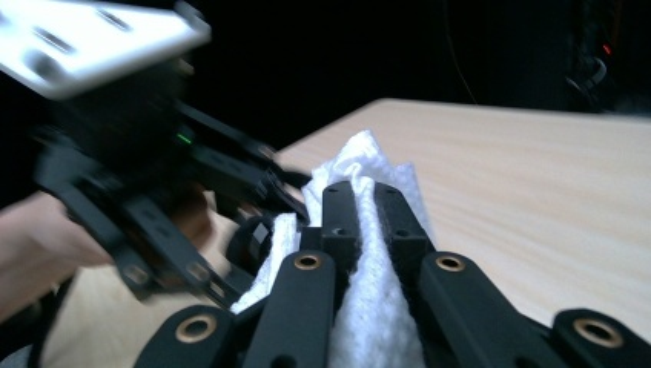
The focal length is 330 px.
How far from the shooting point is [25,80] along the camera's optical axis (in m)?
0.101

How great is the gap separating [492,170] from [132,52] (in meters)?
0.350

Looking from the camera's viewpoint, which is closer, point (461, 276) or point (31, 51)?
point (461, 276)

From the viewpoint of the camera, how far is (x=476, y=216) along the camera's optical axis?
30.5 cm

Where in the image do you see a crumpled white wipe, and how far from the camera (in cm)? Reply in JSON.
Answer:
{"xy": [376, 299], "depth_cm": 7.0}

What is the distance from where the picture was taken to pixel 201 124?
0.554 feet

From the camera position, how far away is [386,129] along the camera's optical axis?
537 millimetres

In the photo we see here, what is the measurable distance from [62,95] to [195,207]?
9.1 cm

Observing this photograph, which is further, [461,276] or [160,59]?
[160,59]

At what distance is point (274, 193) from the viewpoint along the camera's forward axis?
16.1 centimetres

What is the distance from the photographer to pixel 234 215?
18.9 centimetres

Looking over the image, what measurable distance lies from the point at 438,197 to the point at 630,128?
22.9cm

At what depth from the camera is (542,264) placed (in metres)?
0.243

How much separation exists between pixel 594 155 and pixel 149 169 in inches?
15.73

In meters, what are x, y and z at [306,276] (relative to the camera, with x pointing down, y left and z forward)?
(0.018, 0.004, 0.065)

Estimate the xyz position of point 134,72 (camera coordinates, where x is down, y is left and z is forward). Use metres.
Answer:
(-0.039, 0.068, 0.118)

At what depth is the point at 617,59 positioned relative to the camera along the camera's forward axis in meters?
1.286

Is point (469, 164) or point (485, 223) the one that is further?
point (469, 164)
